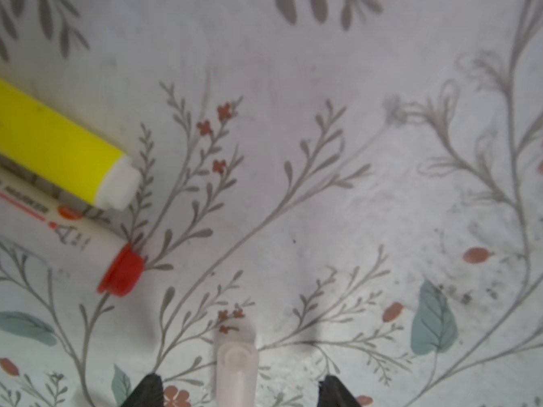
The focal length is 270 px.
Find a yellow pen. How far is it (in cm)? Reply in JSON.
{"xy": [86, 164], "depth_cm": 6.5}
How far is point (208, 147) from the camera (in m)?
0.076
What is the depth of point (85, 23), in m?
0.065
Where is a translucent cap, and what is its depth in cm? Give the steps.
Pixel: (237, 355)
Edges: (216, 392), (255, 394)
Apparent span = √((255 - 216)² + (394 - 392)²) = 39 px
True span ≈ 1.5 cm
Distance = focal length × true span / apparent span = 270 × 1.5 / 39 = 10.4 cm
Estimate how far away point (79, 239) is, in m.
0.072
